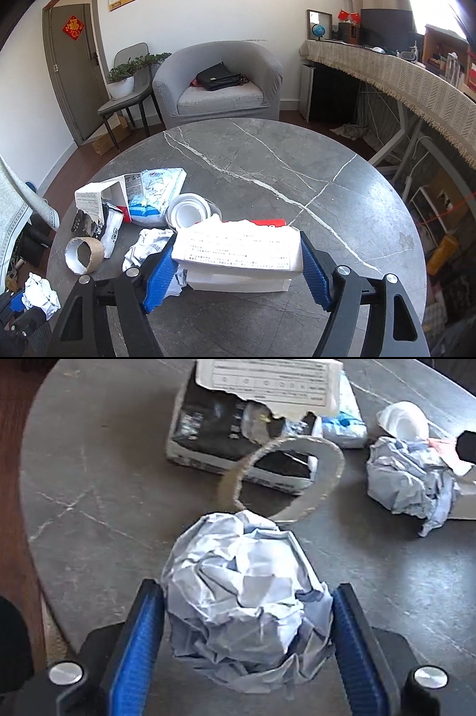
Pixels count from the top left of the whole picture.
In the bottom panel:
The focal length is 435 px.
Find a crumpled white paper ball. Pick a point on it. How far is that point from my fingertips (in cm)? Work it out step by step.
Where the fingertips would meet: pixel (244, 595), depth ≈ 13.1 cm
Crumpled white paper ball: pixel (241, 571), depth ≈ 11.1 cm
Ahead = object depth - fingertip depth = 11.1 - 13.1 = -2.0 cm
Right of the fingertips ≈ -0.1 cm
Down from the fingertips ≈ -1.2 cm
Straight-line distance = √(ahead² + right² + down²) = √((-2.0)² + (-0.1)² + (-1.2)²) = 2.3 cm
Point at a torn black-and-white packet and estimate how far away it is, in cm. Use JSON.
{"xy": [220, 432], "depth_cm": 21.0}
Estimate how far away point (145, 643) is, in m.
0.096
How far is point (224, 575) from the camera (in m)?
0.108
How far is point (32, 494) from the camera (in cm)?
17.2
